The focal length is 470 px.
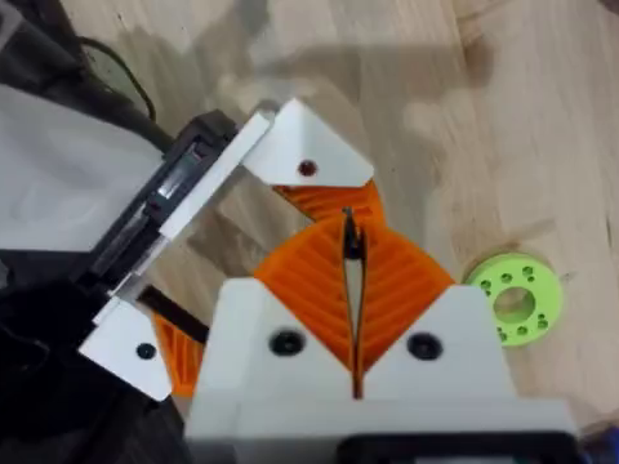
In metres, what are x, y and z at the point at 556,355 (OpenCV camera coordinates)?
(0.239, 0.119, 0.442)

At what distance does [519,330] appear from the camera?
42.4cm

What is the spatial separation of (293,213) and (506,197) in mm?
187

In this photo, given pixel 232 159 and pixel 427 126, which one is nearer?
pixel 232 159

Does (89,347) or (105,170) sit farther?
(89,347)

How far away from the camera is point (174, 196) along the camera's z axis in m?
0.21

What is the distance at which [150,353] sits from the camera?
24.7cm

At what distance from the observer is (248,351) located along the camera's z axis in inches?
4.64

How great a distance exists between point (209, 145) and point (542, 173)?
0.31 m

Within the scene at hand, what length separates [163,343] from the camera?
0.24 meters

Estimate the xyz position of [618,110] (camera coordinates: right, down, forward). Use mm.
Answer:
(258, -102, 376)

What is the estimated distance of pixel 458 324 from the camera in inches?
4.94

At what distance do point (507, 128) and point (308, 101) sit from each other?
0.17 meters

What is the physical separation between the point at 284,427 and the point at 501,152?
1.174 feet

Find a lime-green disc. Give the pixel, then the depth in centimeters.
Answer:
[511, 299], 42.5 centimeters

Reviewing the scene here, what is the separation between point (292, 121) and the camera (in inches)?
8.37

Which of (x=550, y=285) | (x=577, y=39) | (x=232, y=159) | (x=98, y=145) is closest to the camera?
(x=98, y=145)

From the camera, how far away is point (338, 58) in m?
0.38
